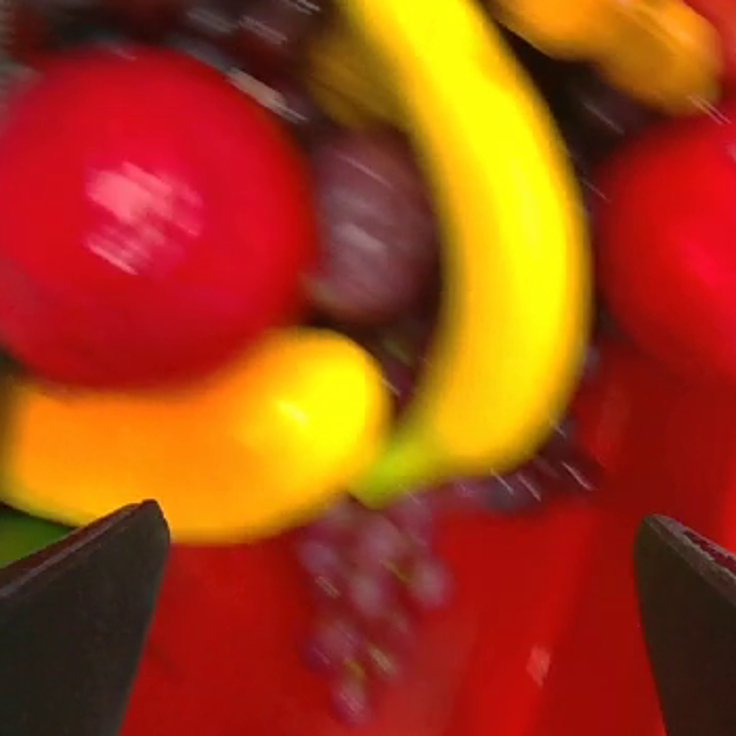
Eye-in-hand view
Query: To narrow the gap between the yellow banana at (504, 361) and the dark red tomato at (141, 221) by nudging only the dark red tomato at (141, 221), which side of the dark red tomato at (141, 221) do you touch, right or left, in the camera's view?
Result: left
Query: Sliding the yellow banana away from the dark red tomato at (141, 221)? Push it right or left, as the camera sees it?
Result: right
Query: Does a band rising from the image's bottom edge touch the yellow banana before it touches the dark red tomato at (141, 221)?
Result: yes
